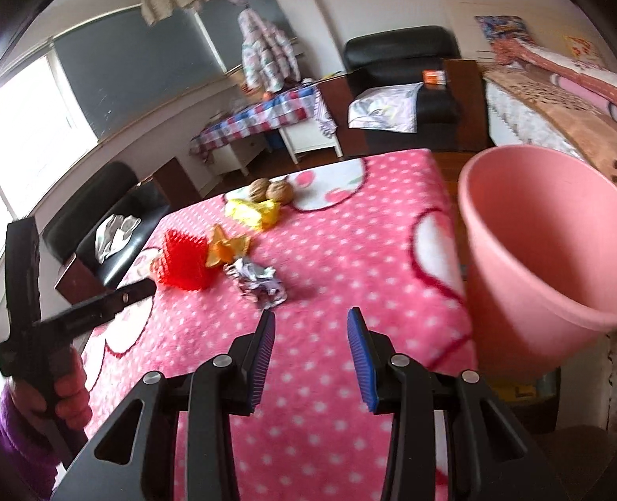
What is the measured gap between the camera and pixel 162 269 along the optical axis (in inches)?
9.29

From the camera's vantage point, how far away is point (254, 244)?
0.921 ft

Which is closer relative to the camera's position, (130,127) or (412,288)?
(412,288)

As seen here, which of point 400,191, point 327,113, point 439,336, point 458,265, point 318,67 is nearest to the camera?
point 439,336

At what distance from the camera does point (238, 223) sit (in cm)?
33.0

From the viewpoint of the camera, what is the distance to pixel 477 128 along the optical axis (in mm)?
946

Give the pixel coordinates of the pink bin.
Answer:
(546,250)

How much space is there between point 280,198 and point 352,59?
174.4 cm

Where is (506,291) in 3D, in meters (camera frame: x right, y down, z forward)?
(0.133, 0.027, 0.121)

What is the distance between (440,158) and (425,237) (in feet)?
4.14

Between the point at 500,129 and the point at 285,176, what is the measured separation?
3.653 ft

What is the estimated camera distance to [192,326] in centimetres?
22.3

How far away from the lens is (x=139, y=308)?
0.28 m

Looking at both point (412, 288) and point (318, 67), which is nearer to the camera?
point (412, 288)

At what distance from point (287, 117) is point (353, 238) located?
149.1cm

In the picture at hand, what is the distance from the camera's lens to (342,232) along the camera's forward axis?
238mm

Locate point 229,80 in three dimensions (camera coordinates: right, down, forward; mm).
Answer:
(-861, -1847, 2056)

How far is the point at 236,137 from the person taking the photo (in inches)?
67.05
